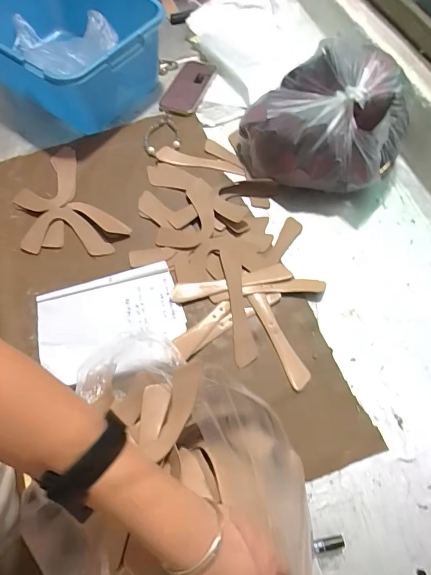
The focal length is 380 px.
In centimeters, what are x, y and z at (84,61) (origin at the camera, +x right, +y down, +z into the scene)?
(-23.1, -39.9, 67.3)

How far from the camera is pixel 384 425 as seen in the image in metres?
0.534

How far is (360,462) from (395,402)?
0.102 m

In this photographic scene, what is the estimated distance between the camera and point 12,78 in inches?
29.80

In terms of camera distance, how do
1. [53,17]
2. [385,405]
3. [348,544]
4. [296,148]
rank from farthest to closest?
[53,17]
[296,148]
[385,405]
[348,544]

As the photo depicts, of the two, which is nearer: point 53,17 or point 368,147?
point 368,147

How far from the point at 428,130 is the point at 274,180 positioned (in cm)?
28.5

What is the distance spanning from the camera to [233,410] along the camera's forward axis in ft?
1.459

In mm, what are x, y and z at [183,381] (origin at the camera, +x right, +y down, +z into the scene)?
(-39, 113, 454)

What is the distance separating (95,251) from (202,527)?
0.463m

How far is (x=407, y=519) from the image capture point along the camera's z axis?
48.9cm

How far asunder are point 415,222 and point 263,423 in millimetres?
475

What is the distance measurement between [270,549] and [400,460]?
10.49 inches

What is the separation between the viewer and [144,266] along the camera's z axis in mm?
622

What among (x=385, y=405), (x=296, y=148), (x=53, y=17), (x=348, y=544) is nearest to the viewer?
(x=348, y=544)

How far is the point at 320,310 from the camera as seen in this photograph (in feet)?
1.990

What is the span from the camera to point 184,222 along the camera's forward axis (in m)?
0.664

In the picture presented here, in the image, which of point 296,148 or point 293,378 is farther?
point 296,148

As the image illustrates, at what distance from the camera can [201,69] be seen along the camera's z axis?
2.725 ft

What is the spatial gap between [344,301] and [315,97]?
33.9cm

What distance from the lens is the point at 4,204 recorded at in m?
0.680

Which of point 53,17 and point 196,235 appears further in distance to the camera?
point 53,17

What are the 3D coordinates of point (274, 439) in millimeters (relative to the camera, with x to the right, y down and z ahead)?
(68, 174, 438)
